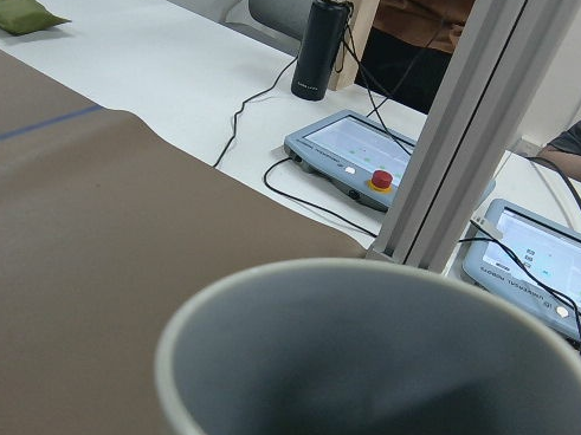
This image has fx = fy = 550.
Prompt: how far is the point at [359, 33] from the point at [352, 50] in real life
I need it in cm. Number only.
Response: 4.6

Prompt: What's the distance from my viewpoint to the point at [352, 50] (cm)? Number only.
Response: 110.3

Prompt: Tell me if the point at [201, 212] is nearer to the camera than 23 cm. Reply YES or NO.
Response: NO.

